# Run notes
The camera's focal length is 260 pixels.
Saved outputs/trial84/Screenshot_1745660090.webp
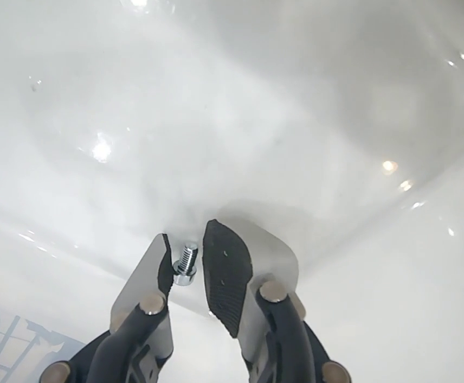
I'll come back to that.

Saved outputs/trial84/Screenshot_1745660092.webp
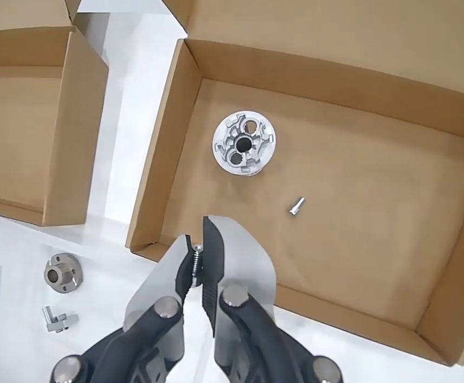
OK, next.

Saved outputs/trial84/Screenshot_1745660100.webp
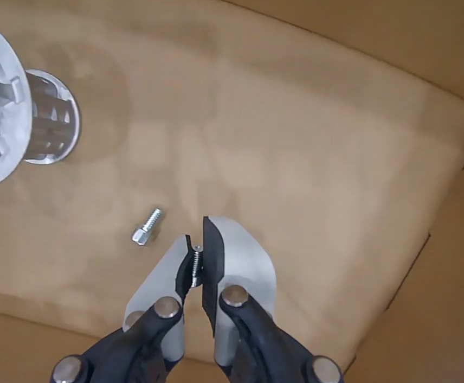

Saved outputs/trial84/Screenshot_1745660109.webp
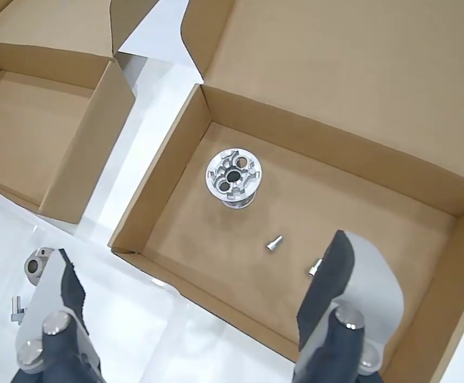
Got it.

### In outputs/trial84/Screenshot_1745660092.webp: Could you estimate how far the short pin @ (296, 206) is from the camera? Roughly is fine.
The short pin @ (296, 206) is at a depth of 29 cm.

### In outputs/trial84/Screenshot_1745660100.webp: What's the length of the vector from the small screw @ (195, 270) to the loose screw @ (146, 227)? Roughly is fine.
The estimated distance from the loose screw @ (146, 227) to the small screw @ (195, 270) is 5 cm.

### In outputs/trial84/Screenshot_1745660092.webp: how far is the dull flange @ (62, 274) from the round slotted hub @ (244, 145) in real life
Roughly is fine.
Straight-line distance, the round slotted hub @ (244, 145) to the dull flange @ (62, 274): 28 cm.

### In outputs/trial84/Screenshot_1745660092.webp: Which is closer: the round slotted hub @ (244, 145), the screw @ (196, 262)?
Of the round slotted hub @ (244, 145) and the screw @ (196, 262), nearest the camera position is the screw.

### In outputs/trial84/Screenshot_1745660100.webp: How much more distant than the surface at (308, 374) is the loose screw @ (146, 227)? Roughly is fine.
Compared with the surface at (308, 374), the loose screw @ (146, 227) is farther from the lens by 8 cm.

